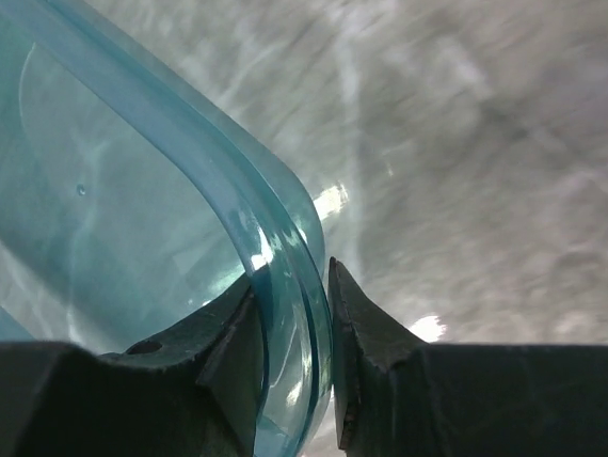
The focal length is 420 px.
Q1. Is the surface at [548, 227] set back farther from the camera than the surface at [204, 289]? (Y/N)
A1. N

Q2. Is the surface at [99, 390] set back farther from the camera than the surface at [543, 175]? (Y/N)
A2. N

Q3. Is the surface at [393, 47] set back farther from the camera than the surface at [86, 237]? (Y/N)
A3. N

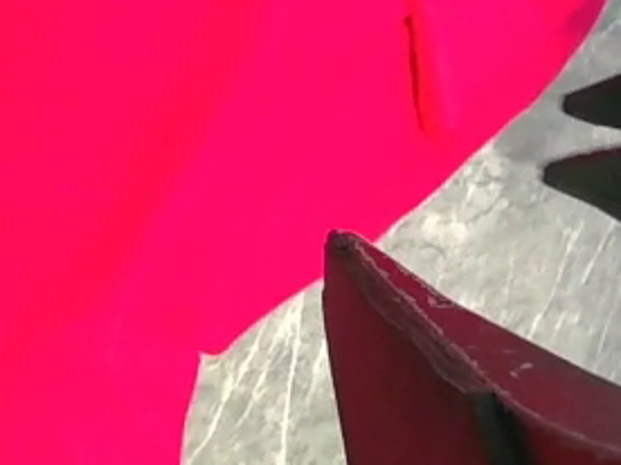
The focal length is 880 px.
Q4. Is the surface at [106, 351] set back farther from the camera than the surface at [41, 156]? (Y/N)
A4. Y

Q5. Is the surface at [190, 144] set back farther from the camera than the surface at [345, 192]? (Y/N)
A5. N

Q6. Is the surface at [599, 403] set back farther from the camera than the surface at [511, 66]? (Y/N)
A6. N

